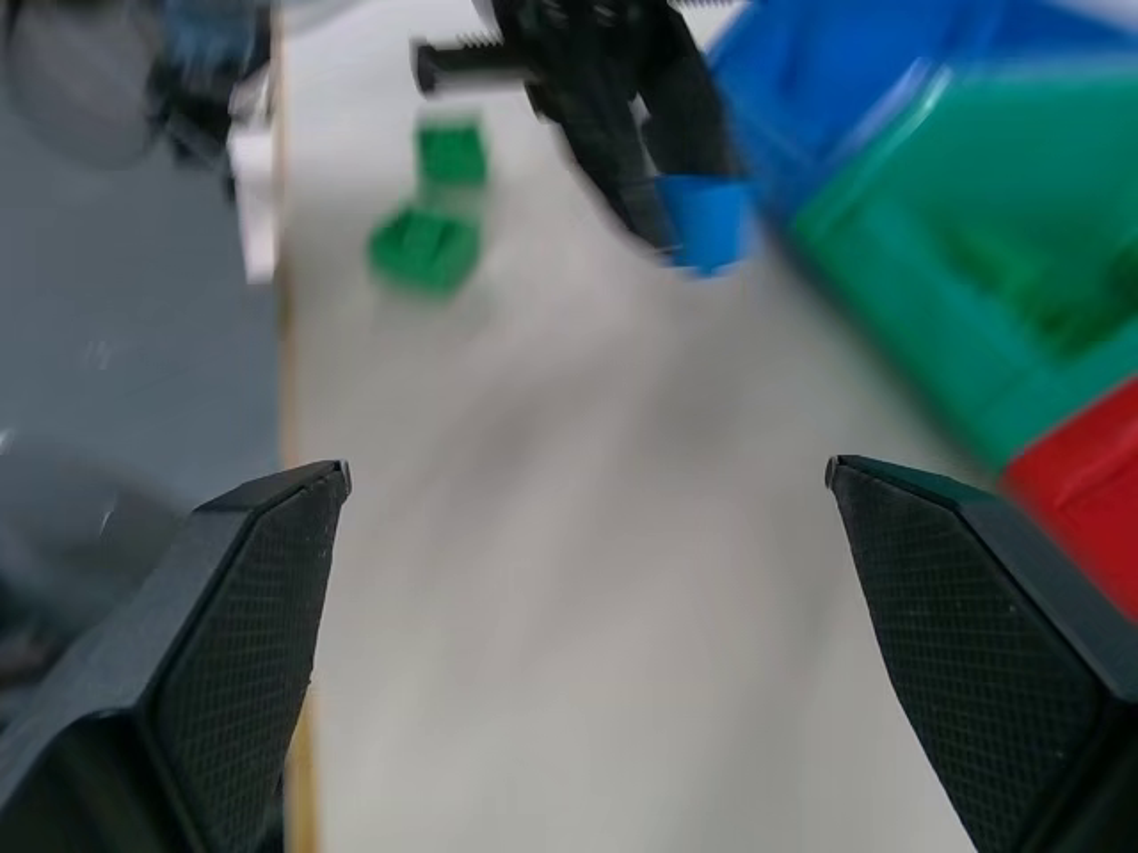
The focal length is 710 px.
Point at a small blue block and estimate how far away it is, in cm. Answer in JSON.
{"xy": [706, 223], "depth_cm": 18.3}
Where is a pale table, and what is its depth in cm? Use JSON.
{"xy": [532, 585], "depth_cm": 19.3}
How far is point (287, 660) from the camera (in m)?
0.078
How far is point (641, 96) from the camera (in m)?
0.209
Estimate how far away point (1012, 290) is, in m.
0.246
